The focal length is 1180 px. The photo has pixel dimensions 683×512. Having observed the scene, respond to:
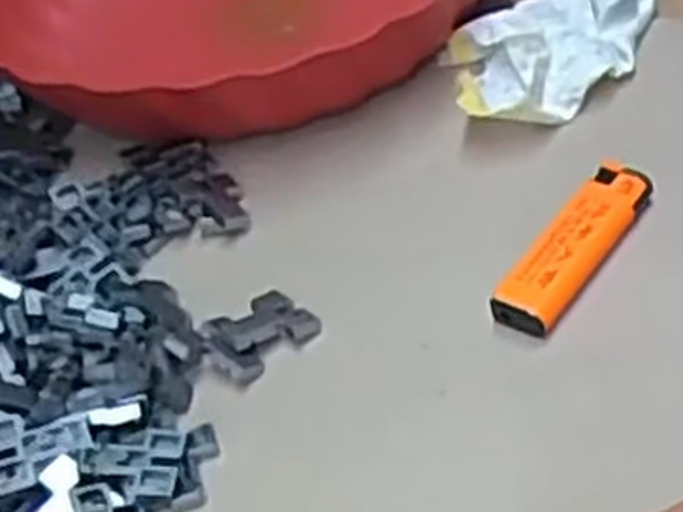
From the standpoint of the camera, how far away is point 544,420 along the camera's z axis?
0.396 m

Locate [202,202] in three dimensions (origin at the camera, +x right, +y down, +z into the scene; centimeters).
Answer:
(-5.1, -2.0, 49.4)

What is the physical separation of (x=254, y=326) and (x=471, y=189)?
100mm

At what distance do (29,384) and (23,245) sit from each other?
0.062 meters

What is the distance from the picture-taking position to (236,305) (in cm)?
45.4

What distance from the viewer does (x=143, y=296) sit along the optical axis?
46.3cm

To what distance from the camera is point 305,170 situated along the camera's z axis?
503 millimetres

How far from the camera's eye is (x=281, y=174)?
50.4cm

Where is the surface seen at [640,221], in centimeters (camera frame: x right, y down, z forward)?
(11.1, -1.4, 43.2)

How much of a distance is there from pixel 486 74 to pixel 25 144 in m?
0.195

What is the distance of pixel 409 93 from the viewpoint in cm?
52.5

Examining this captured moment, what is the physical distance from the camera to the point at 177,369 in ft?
1.427

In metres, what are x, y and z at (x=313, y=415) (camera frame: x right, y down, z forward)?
(-0.009, 0.055, 0.420)

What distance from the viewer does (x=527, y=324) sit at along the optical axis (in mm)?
411

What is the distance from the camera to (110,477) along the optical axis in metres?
0.395
